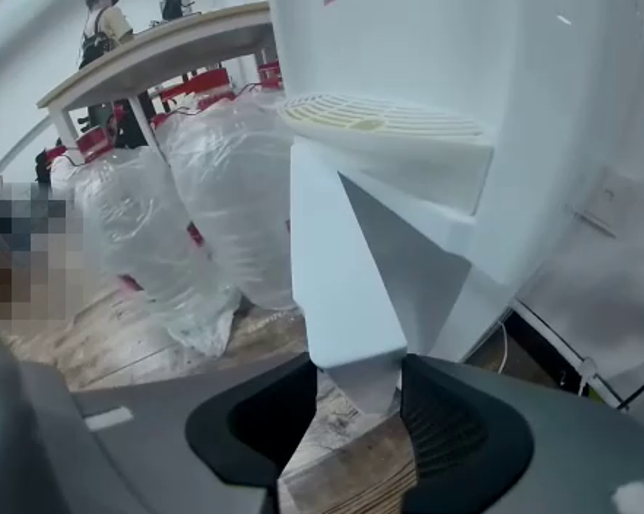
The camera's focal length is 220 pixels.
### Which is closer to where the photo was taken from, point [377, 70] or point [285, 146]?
Point [377, 70] sits closer.

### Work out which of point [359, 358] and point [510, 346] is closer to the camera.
Point [359, 358].

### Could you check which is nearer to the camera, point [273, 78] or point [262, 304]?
Closer: point [273, 78]

